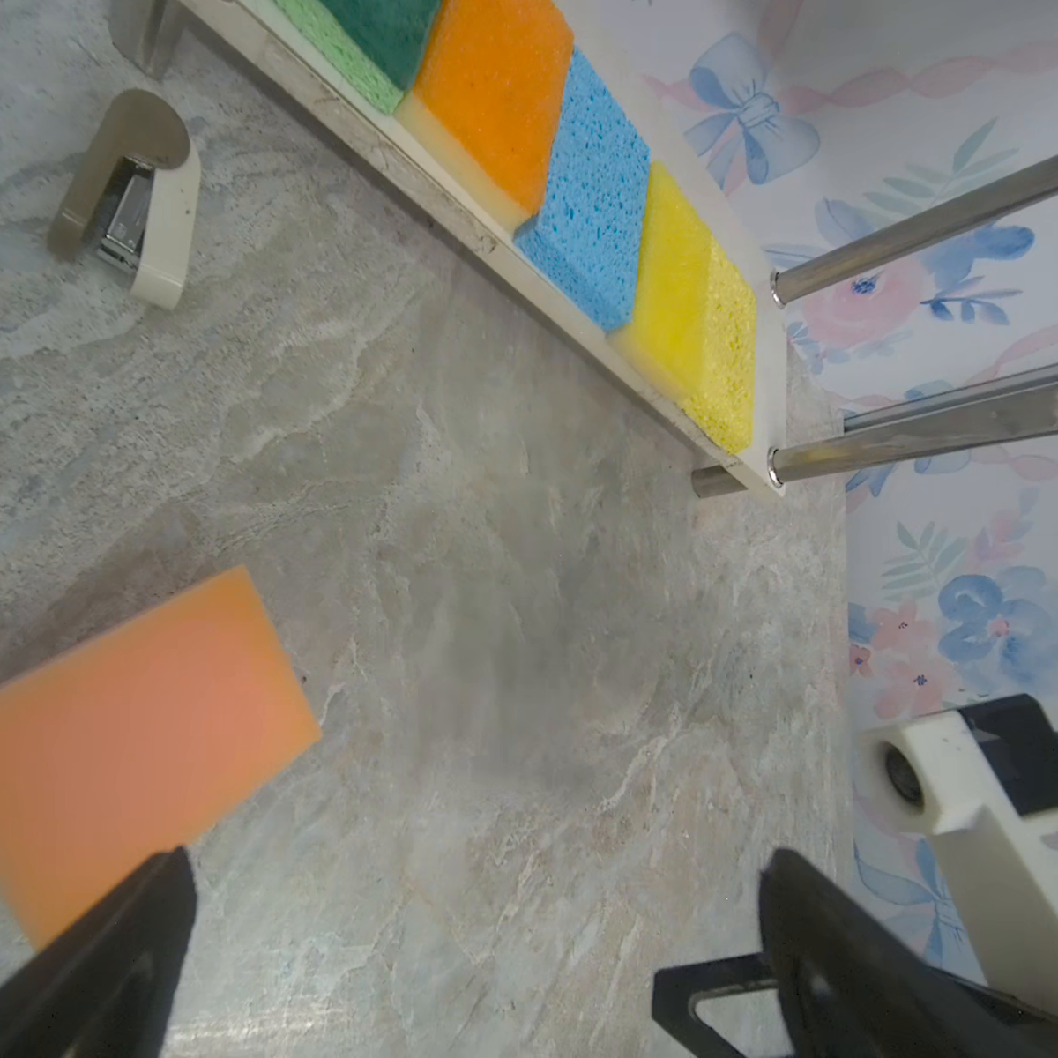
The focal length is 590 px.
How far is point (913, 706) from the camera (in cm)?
73.5
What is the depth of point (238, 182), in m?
0.265
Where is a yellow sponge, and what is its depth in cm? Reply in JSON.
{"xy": [685, 339], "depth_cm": 35.2}
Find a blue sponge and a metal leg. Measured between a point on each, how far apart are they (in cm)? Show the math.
Blue sponge: at (579, 240), depth ≈ 29.6 cm
Metal leg: at (138, 41), depth ≈ 23.1 cm
Offset in the image plane ≈ 18.8 cm
Depth offset = 29.6 - 23.1 = 6.5 cm
Straight-line distance = sqrt(offset in the image plane^2 + depth offset^2) = sqrt(18.8^2 + 6.5^2) = 19.9 cm
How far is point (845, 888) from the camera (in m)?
0.649
